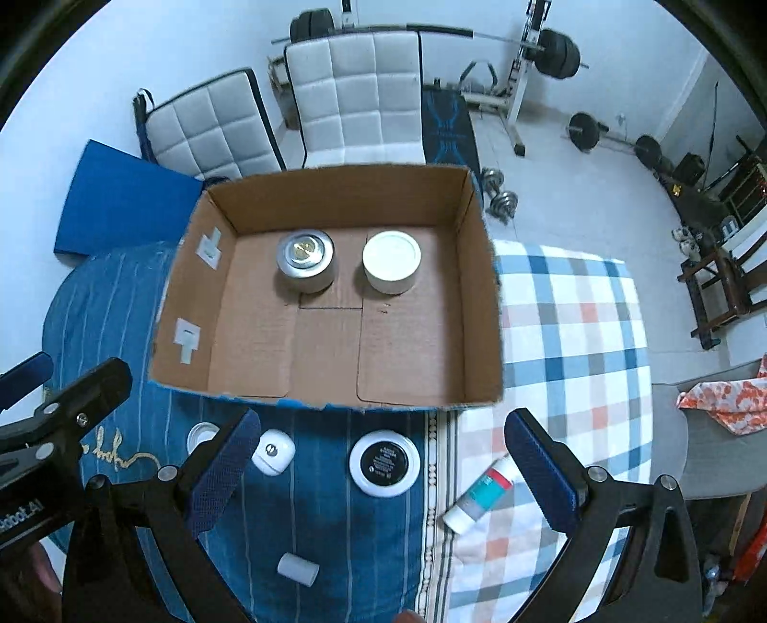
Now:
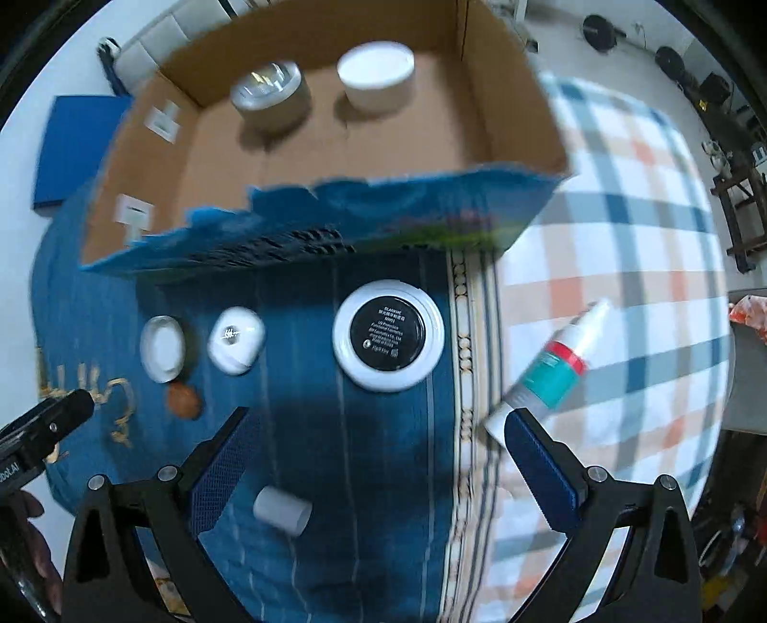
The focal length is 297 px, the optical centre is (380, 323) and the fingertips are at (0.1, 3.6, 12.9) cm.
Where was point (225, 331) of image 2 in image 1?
[267, 447]
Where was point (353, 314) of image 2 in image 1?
[363, 450]
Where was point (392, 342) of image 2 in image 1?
[387, 469]
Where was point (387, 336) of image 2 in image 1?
[384, 465]
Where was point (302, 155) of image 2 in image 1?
[328, 320]
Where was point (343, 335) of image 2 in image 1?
[356, 462]
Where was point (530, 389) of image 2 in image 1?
[473, 498]
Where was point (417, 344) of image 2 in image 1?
[403, 471]
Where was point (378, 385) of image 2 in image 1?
[377, 493]
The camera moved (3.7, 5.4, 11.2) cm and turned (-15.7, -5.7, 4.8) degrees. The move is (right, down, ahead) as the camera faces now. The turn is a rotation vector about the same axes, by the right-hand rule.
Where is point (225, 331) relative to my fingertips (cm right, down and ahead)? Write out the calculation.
In image 1: (267, 447)
Lens distortion: significant, but it mostly cancels in the depth
With the camera's turn undone = (267, 447) rotated by (15.7, 5.7, -4.8) degrees = (313, 364)
Parallax in x = 313 - 225 = 88 px
Pixels from centre = 313 - 380 = -67 px
Depth = (focal length * move right - pixels from centre * move ahead) / parallax = (297 * 3.7 - (-67) * 11.2) / 88 = (1098.9 - (-750.4)) / 88 = 1849.3 / 88 = 21.0 cm
Right of the camera: about -12.2 cm
Down from the camera: about 0.6 cm
Offset = (right, down, depth) - fingertips = (-12.2, 0.6, 21.0) - (0.1, 3.6, 12.9) = (-12.3, -3.0, 8.1) cm
Between the fingers? no
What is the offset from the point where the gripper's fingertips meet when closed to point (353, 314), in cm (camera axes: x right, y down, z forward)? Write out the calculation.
In image 1: (363, 450)
Lens distortion: too large to triangulate
Depth: about 19.3 cm
Right of the camera = (x - centre x) * depth / focal length = (353 - 380) * 19.3 / 297 = -1.8 cm
Down from the camera = (y - centre y) * depth / focal length = (314 - 323) * 19.3 / 297 = -0.6 cm
Offset = (right, down, depth) - fingertips = (-1.8, -0.6, 19.3) - (0.1, 3.6, 12.9) = (-1.9, -4.2, 6.4) cm
Between the fingers? no
